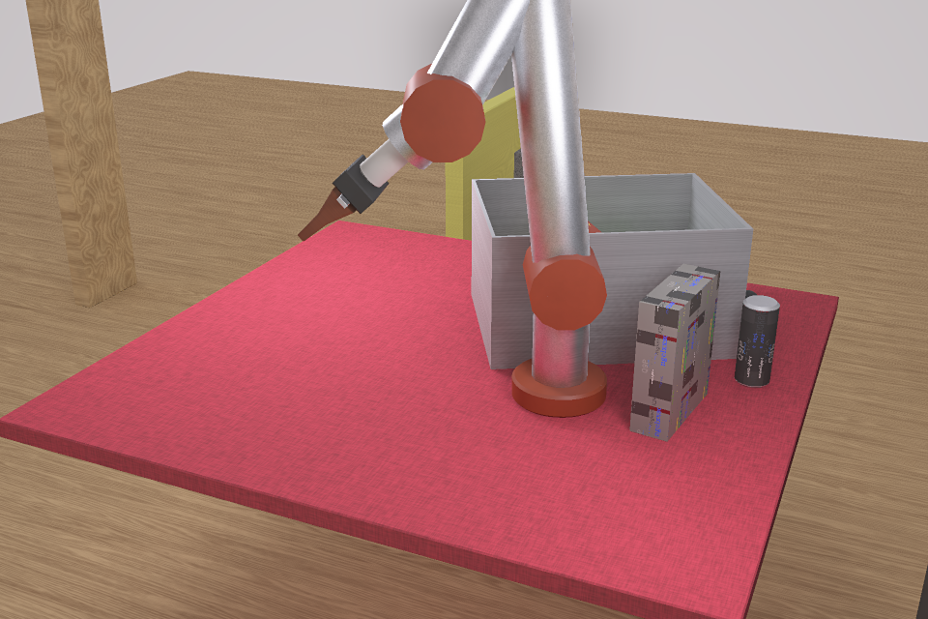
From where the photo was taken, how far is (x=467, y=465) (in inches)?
54.43

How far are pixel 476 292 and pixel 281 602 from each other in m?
0.84

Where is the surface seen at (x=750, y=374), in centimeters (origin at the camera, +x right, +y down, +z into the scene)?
(43.2, 9.8, 157.0)

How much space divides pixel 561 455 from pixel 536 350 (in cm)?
17.4

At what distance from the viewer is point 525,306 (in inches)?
63.00

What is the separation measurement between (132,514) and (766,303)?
5.334 feet

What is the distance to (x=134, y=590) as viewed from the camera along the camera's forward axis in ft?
7.29

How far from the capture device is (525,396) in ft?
4.95

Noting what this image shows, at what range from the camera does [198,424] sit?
148.3cm

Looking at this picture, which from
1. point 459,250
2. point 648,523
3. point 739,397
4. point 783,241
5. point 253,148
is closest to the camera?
point 648,523

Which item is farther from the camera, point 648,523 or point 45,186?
point 45,186

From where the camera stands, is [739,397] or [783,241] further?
[783,241]

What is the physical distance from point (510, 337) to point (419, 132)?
42.4 centimetres

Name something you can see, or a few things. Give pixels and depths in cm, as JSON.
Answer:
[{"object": "box", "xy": [674, 350], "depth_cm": 138.1}]

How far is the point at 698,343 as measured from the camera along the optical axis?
1465mm

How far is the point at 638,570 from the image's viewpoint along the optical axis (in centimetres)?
118.2

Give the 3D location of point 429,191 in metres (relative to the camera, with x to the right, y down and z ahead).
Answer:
(-0.158, -0.542, 4.807)

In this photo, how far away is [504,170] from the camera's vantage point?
3678 millimetres
